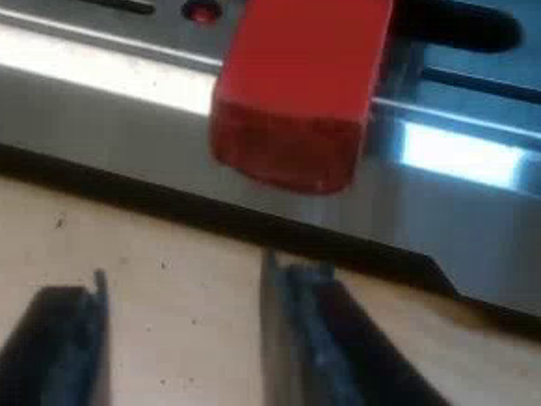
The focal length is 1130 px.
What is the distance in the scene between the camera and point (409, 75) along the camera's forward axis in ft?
0.96

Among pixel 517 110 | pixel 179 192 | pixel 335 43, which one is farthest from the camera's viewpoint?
pixel 179 192

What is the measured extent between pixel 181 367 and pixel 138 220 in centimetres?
5.1

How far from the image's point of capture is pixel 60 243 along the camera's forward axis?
322 mm

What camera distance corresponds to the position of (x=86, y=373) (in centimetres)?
9.7

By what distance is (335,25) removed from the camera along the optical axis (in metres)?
0.16

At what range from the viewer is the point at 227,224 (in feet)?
1.08

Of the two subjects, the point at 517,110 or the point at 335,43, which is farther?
the point at 517,110

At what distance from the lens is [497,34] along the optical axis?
12.20 inches

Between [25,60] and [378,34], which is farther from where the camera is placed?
[25,60]

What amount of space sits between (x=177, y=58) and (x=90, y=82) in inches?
0.93

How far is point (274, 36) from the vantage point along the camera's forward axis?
0.16m

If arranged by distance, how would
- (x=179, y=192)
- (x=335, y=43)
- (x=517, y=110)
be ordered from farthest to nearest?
(x=179, y=192) > (x=517, y=110) > (x=335, y=43)

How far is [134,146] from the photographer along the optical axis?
30.1 centimetres

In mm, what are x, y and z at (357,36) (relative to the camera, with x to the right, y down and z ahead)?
(12, -23, 158)

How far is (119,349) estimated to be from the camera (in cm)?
30.1

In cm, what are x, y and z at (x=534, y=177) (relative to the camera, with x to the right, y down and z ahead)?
(6.2, -0.6, 27.7)

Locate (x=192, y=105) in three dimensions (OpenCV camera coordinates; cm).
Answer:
(-2.0, -2.5, 28.9)

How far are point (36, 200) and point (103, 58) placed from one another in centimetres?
5.9

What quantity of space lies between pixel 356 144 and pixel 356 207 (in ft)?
0.46

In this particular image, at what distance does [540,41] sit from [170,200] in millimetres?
110

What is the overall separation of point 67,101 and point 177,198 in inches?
2.06
